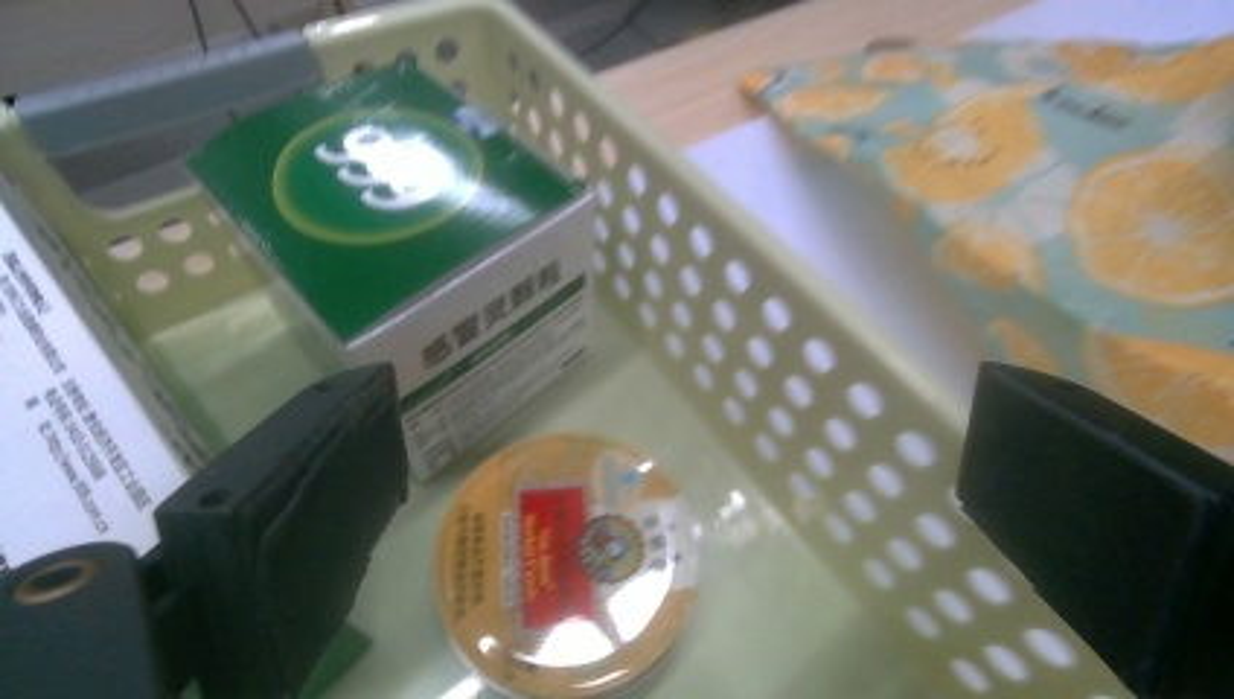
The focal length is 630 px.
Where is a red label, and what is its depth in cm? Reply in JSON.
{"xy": [554, 578], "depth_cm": 16.2}
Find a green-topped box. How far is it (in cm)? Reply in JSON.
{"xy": [417, 225], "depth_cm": 16.0}
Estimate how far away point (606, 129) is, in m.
0.189
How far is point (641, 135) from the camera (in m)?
0.178
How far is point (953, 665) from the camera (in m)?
0.159
